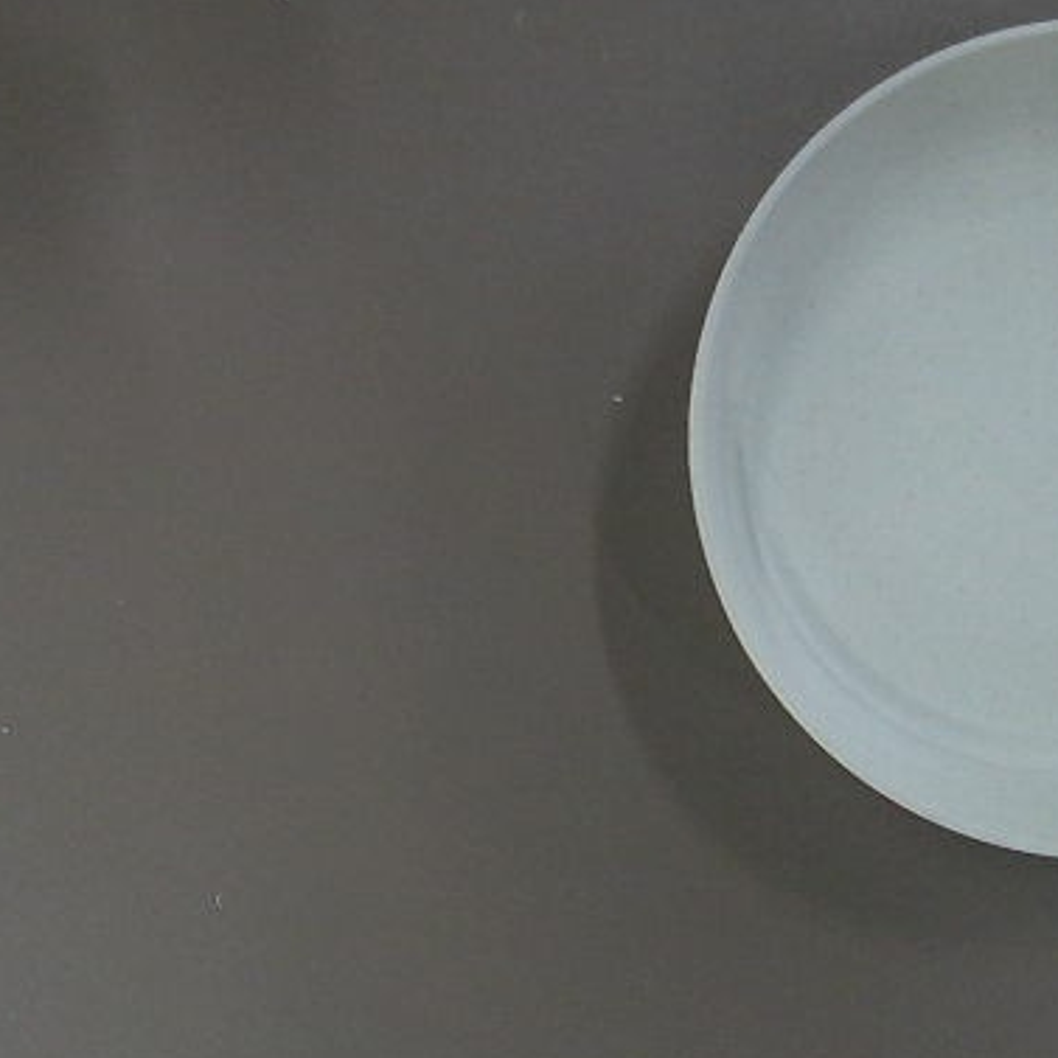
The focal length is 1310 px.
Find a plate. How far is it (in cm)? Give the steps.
Location: (986, 380)
Endpoints: (983, 37), (983, 837)
Span in pixels = 837 − 37 = 800 px
Actual span ≈ 18.9 cm
Depth = focal length × actual span ÷ span in pixels = 1310 × 18.9 ÷ 800 = 30.9 cm
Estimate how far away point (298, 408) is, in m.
0.34
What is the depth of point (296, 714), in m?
0.34
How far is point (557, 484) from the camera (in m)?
0.34
